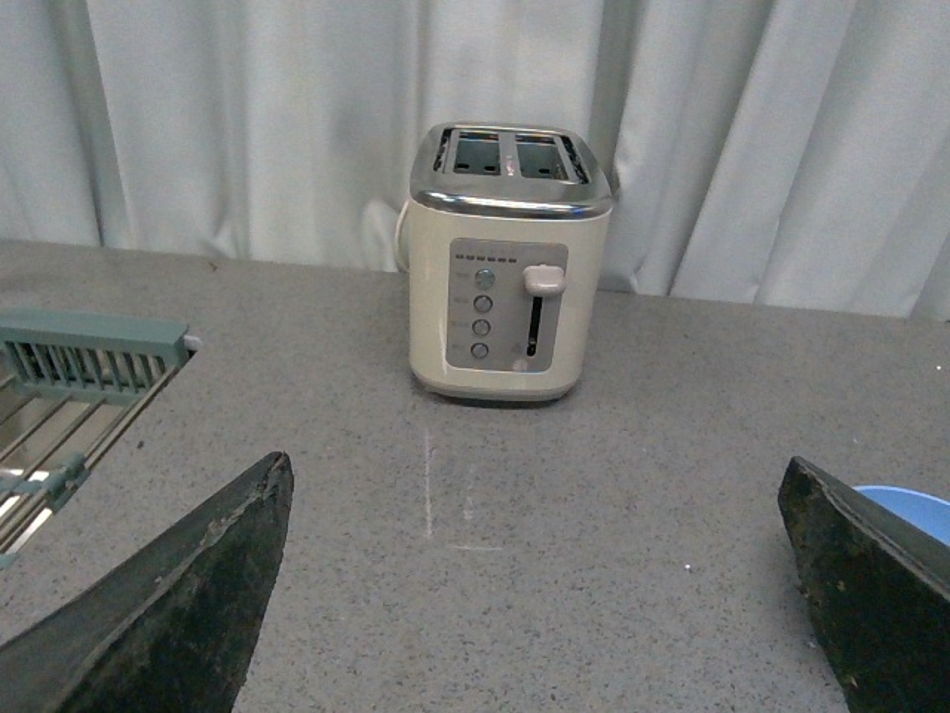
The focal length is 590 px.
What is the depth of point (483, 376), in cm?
48.4
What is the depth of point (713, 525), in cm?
41.4
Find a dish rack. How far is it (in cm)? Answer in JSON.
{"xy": [80, 372], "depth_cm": 60.8}
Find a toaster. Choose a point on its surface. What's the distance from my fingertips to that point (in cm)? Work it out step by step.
Where the fingertips would meet: pixel (534, 473), depth ≈ 10.2 cm
Toaster: pixel (509, 204), depth ≈ 41.0 cm
Ahead = object depth - fingertip depth = 41.0 - 10.2 = 30.8 cm
Right of the fingertips ≈ 1.4 cm
Down from the fingertips ≈ -13.0 cm
Total distance = √(ahead² + right² + down²) = √(30.8² + 1.4² + (-13.0)²) = 33.5 cm
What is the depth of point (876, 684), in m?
0.078
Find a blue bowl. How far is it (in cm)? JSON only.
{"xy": [925, 511], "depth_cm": 36.8}
